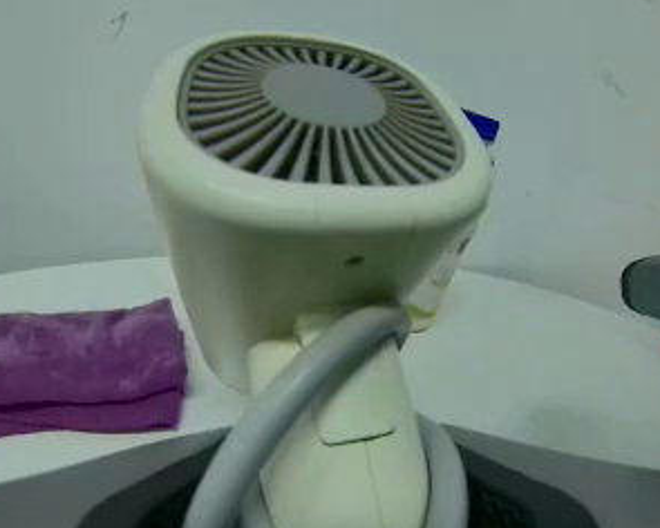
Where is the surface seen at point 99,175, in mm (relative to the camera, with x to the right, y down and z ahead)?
(-237, -91, 303)

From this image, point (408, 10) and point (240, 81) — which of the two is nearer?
point (240, 81)

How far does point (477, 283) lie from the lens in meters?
0.44

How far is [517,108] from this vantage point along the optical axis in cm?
35.8

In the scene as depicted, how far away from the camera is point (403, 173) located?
7.8 centimetres

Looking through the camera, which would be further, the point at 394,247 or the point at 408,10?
the point at 408,10

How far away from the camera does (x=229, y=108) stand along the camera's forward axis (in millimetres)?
79

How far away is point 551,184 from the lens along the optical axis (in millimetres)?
426

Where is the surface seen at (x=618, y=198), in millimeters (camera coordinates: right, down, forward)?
(496, -115, 472)

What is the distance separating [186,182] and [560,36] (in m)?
0.48

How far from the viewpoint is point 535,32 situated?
31.2 cm

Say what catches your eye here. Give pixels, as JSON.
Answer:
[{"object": "bottle", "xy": [484, 128]}]

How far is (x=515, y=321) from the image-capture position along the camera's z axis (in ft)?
1.24

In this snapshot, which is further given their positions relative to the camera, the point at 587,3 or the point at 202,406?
the point at 587,3

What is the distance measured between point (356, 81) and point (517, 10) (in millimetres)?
364

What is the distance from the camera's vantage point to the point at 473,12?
293 mm

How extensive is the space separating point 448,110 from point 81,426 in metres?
0.23

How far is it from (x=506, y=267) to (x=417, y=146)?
473 millimetres
